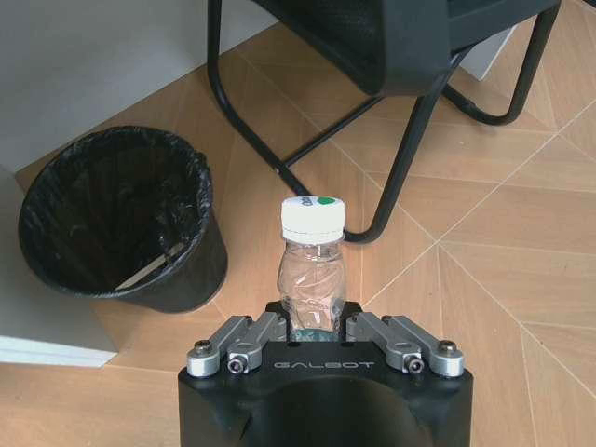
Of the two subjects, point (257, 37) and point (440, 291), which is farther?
point (257, 37)

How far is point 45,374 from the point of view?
0.669 m

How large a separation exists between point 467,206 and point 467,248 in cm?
10.2

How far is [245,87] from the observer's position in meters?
0.946

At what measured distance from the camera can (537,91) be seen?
923 mm

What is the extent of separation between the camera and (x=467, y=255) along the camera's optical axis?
0.743 metres

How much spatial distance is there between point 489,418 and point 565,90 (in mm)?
825

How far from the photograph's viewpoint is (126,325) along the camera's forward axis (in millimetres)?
707

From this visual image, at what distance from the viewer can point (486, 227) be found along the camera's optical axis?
771 mm

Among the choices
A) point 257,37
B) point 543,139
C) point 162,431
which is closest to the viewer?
point 162,431

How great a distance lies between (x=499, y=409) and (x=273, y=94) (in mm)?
837

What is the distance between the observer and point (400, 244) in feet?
2.479

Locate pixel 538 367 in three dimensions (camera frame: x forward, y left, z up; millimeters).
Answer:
(652, -442, -254)

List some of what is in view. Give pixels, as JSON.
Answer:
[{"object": "clear bottle", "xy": [313, 270]}]

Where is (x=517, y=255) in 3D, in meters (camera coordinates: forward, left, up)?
(0.741, -0.458, -0.059)

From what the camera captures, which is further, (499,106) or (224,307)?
(499,106)

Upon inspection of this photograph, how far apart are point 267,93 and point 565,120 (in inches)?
29.19

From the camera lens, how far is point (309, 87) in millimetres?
950
